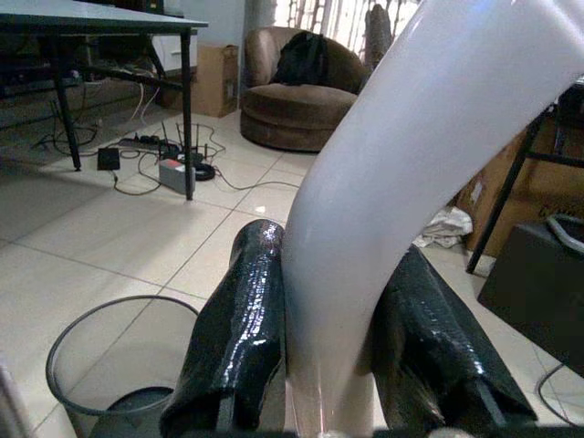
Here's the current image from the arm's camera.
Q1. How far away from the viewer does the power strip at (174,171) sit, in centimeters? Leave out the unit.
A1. 144.5

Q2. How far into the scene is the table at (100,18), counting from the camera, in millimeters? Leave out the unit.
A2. 840

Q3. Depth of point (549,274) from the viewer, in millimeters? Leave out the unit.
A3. 936

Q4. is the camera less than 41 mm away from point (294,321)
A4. No

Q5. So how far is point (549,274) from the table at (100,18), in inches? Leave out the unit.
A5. 49.2

